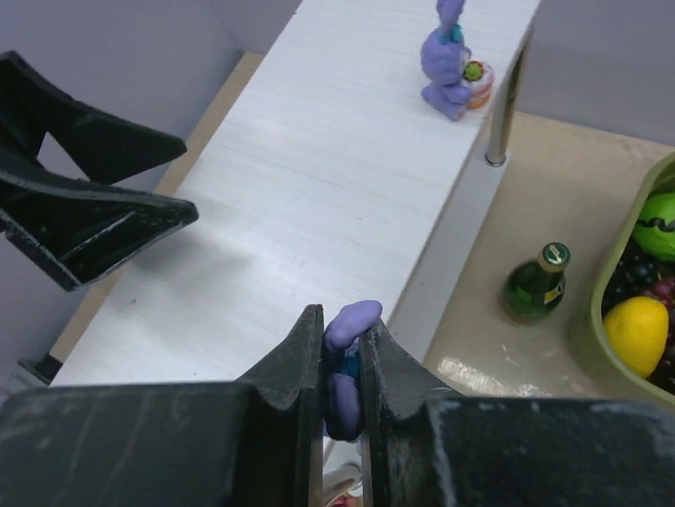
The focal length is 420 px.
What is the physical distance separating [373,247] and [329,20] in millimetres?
222

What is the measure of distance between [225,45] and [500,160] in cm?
62.9

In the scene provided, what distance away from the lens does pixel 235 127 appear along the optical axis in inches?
13.46

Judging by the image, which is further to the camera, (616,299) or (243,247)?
(616,299)

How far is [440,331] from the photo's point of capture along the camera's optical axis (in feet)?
1.925

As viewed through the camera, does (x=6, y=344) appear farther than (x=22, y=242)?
Yes

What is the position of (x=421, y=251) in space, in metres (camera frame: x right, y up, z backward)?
(0.049, 0.005, -0.268)

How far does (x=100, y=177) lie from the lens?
317 millimetres

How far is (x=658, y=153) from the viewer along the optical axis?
1.989 feet

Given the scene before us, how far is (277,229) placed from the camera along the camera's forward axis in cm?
29.7

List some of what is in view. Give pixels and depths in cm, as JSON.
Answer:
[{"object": "dark green bottle", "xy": [535, 281], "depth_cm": 44.7}]

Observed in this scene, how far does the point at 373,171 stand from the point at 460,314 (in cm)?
35.4

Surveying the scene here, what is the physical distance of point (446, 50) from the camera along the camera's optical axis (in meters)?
0.253

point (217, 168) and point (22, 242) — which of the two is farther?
point (217, 168)

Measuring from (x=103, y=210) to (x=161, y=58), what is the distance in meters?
0.644

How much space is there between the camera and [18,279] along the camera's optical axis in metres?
0.662

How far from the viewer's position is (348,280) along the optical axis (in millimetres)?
271

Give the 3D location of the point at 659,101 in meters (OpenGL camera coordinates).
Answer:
(0.426, 0.215, -0.557)
